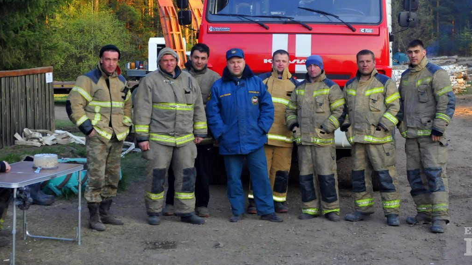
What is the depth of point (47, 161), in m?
5.371
